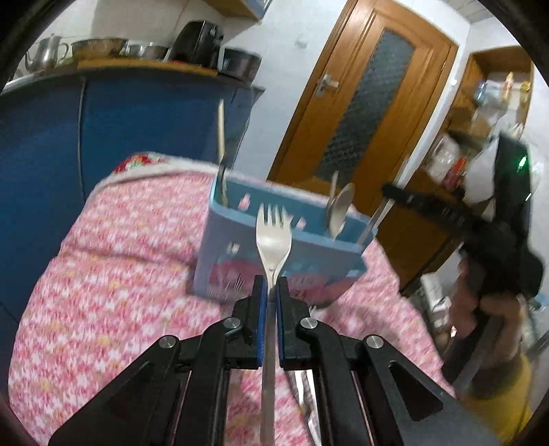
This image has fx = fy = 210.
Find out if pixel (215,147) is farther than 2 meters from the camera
No.
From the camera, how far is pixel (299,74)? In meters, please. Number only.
1.136
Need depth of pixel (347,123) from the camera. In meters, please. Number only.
1.226
